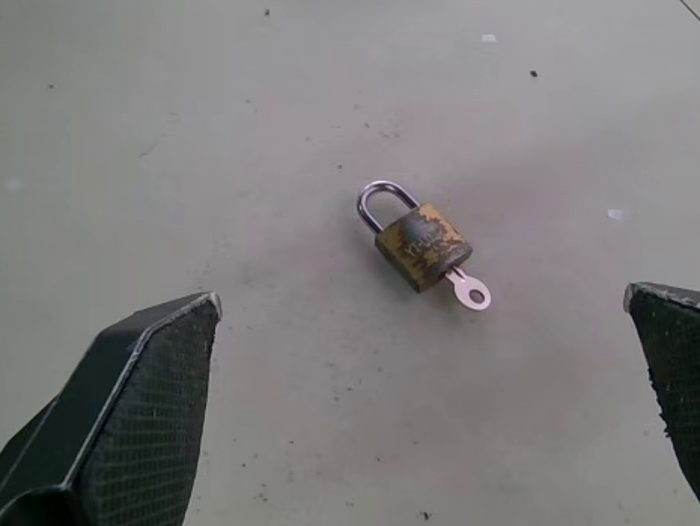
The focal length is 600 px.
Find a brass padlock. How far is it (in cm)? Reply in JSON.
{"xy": [419, 243], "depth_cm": 19.7}
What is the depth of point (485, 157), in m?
0.226
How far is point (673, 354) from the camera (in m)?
0.088
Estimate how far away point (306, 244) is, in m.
0.204
